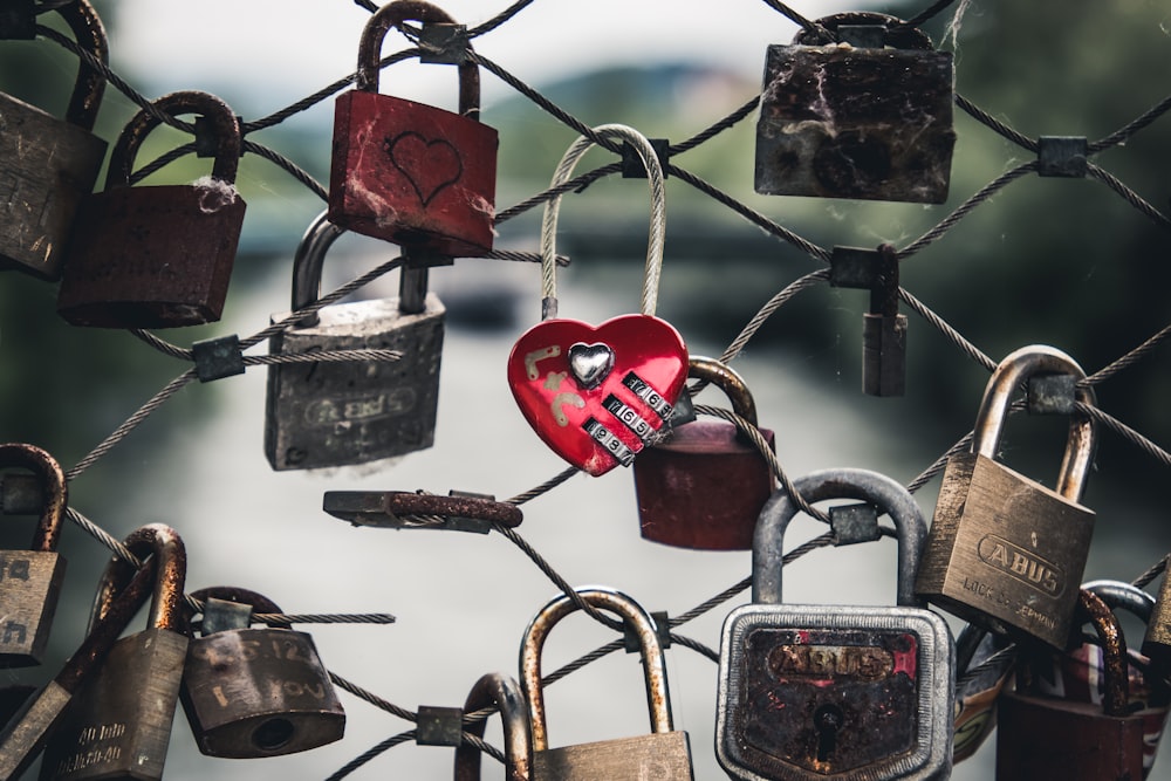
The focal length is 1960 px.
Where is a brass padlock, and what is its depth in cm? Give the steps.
Pixel: (1013, 519)
Opposite edges: (997, 631), (1036, 346)
Size in the image = sqrt((1036 - 997)^2 + (631 - 346)^2) = 288 px
Actual size: about 6.6 cm
Distance from the camera = focal length * actual size / size in the image = 1960 * 6.6 / 288 = 44.9 cm
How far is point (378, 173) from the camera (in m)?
0.448
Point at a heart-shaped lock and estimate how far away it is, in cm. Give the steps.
Pixel: (600, 360)
Opposite edges: (589, 472), (621, 128)
Size in the image = sqrt((621 - 589)^2 + (472 - 128)^2) = 345 px
Actual size: about 7.8 cm
Distance from the camera = focal length * actual size / size in the image = 1960 * 7.8 / 345 = 44.3 cm
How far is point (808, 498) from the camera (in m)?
0.471
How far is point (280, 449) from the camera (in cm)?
49.0
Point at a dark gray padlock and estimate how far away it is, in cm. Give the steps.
Pixel: (354, 388)
Opposite edges: (333, 465), (342, 231)
Size in the image = sqrt((342 - 333)^2 + (465 - 231)^2) = 234 px
Actual size: about 6.1 cm
Distance from the camera = focal length * actual size / size in the image = 1960 * 6.1 / 234 = 51.1 cm
